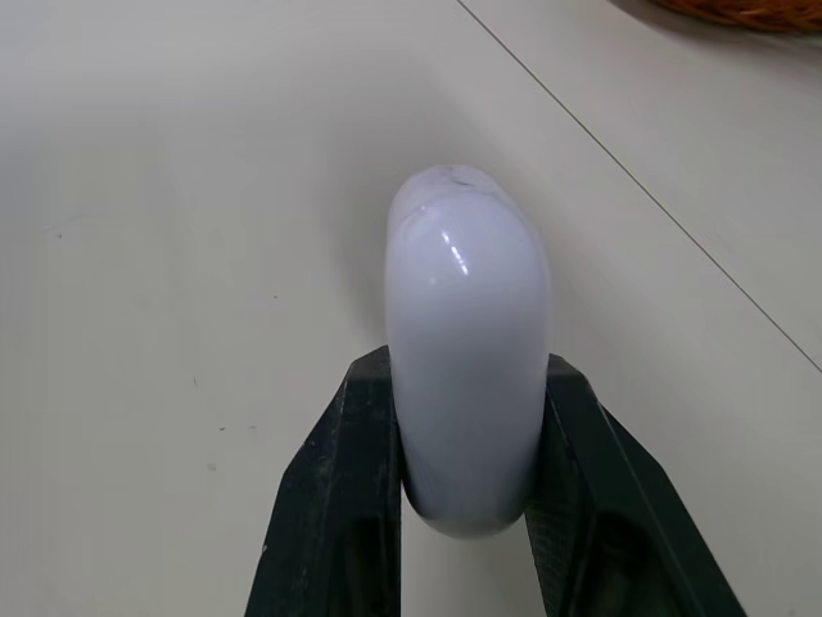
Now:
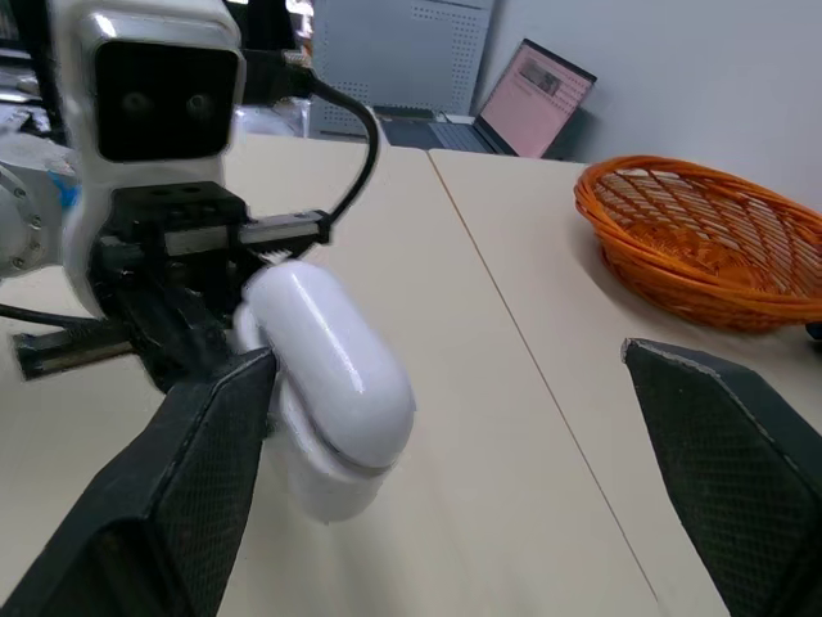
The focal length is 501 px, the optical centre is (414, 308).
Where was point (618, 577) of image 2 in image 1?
[751, 347]
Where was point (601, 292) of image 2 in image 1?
[635, 20]
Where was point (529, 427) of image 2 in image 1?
[584, 190]
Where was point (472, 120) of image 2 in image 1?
out of view
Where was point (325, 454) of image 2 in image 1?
moved
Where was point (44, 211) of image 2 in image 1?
out of view
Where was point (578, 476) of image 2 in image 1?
[665, 235]
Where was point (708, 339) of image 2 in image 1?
[790, 47]
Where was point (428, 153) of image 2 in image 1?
out of view
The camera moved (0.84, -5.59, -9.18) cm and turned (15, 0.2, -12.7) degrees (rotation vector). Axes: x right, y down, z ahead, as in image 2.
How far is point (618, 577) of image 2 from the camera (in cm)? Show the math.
In image 1: (751, 347)
Lens distortion: small
Corrected for the turn = (751, 347) rotated by (-15, -0.2, 12.7) degrees = (741, 565)
Disparity in x = 741 − 618 = 123 px
Pixels from centre = 741 − 414 = 327 px
Depth = (focal length × move right − pixels from centre × move ahead) / disparity = (501 × 0.84 − 327 × (-9.18)) / 123 = (420.84 − (-3001.86)) / 123 = 3422.7 / 123 = 27.8 cm
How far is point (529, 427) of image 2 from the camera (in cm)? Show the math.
In image 1: (584, 190)
Lens distortion: small
Corrected for the turn = (584, 190) rotated by (-15, -0.2, 12.7) degrees = (586, 361)
Disparity in y = 361 − 427 = -66 px
Pixels from centre = 361 − 308 = 53 px
Depth = (focal length × move down − pixels from centre × move ahead) / disparity = (501 × (-5.59) − 53 × (-9.18)) / (-66) = (-2800.59 − (-486.54)) / (-66) = -2314.05 / (-66) = 35.1 cm
